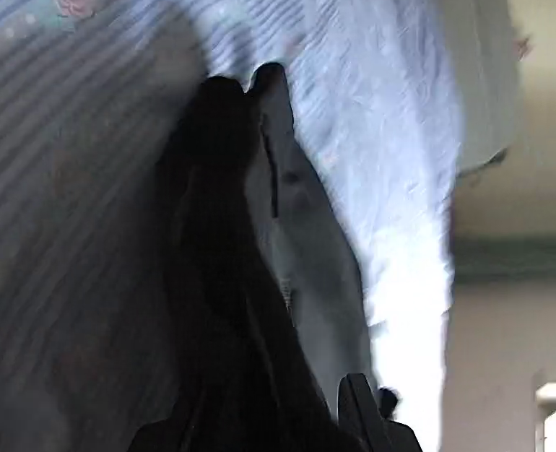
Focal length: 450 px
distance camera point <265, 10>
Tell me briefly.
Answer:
The depth of point <265, 10> is 0.270 metres.
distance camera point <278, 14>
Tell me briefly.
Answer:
The depth of point <278, 14> is 0.289 metres.
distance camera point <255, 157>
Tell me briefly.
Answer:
The depth of point <255, 157> is 0.165 metres.
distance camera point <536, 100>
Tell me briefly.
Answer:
The depth of point <536, 100> is 1.870 metres.
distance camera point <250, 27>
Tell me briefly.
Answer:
The depth of point <250, 27> is 0.249 metres.
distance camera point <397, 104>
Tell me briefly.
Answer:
The depth of point <397, 104> is 0.713 metres.
